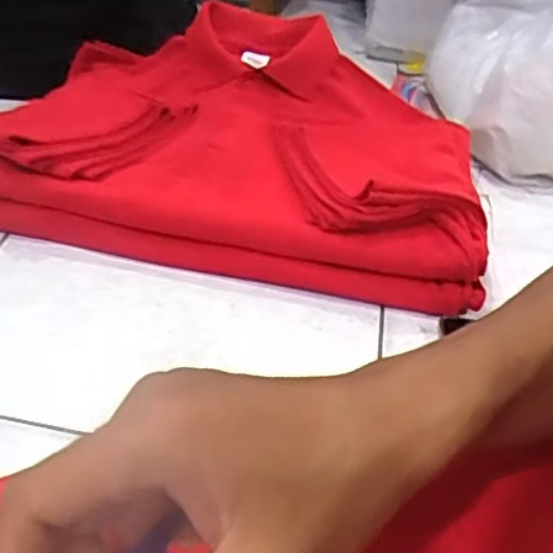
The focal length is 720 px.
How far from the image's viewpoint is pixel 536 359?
27.5 centimetres

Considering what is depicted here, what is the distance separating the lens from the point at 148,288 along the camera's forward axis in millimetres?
689

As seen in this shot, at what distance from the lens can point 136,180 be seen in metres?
0.77

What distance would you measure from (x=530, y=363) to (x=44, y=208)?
1.889 feet

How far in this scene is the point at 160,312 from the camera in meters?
0.68

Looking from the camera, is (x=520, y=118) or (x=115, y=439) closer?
(x=115, y=439)

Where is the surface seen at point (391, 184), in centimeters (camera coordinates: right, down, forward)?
(11.1, -9.0, 70.0)

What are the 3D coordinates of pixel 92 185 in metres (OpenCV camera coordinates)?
(-0.194, -0.096, 0.750)

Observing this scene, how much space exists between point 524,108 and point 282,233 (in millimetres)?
462

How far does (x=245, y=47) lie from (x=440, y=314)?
413 millimetres

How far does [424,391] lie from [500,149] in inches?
32.49

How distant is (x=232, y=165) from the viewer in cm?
76.7

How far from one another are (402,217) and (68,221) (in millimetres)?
337

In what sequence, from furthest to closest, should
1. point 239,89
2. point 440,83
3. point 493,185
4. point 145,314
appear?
point 440,83 → point 493,185 → point 239,89 → point 145,314

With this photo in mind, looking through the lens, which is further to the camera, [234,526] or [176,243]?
[176,243]

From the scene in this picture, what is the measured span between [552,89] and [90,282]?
26.49 inches

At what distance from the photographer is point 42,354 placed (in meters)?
0.62

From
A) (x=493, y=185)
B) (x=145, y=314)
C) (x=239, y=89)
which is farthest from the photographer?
(x=493, y=185)

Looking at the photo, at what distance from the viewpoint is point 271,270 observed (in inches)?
27.99

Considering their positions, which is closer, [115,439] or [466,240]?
[115,439]

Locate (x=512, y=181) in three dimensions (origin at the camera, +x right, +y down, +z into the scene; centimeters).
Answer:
(32.7, -13.1, 100.5)

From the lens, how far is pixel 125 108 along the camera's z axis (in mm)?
854

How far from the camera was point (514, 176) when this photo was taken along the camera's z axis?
1005 millimetres
